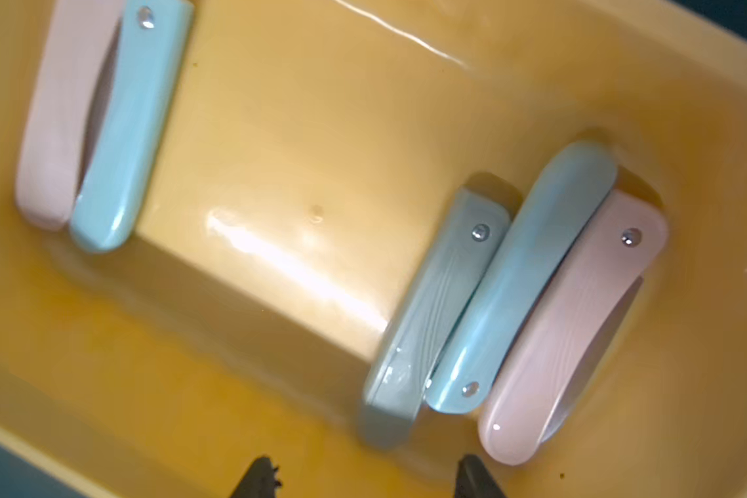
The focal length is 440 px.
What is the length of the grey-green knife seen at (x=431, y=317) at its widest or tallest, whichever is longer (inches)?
3.9

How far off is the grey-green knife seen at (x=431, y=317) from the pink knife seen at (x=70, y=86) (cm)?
15.1

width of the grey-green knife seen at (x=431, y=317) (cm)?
2.1

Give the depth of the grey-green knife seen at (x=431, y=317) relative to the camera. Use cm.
15.9

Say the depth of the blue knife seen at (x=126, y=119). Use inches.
6.3

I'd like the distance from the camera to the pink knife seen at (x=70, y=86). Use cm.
15.8

